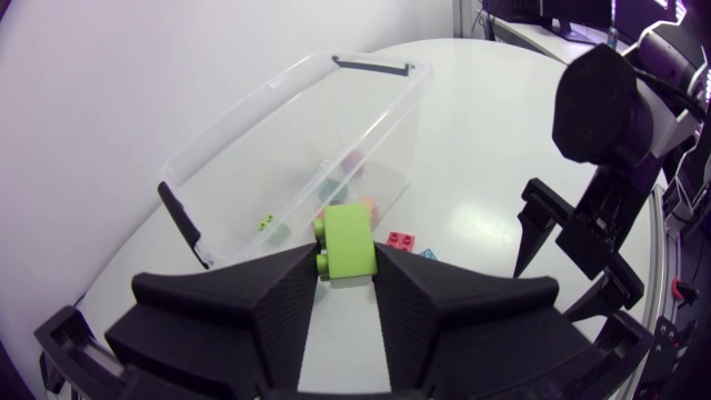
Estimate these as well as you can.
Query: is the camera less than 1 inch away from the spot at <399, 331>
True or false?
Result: False.
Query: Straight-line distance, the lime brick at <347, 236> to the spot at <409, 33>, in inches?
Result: 41.2
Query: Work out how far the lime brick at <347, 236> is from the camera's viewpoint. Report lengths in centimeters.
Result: 9.9
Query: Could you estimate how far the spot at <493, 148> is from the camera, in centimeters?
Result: 37.8
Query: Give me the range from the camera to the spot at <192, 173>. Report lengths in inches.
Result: 9.8
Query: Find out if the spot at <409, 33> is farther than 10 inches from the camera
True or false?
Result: True.
